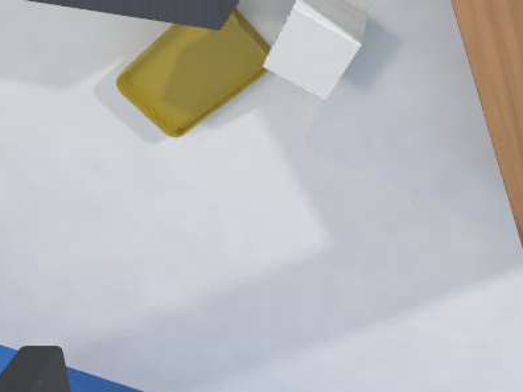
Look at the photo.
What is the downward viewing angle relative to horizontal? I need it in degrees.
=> 47
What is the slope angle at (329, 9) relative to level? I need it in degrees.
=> 90
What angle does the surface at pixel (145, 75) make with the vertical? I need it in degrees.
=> 90
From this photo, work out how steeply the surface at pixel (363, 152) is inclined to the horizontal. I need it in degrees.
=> 0
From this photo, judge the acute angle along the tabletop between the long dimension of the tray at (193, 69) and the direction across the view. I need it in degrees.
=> 44
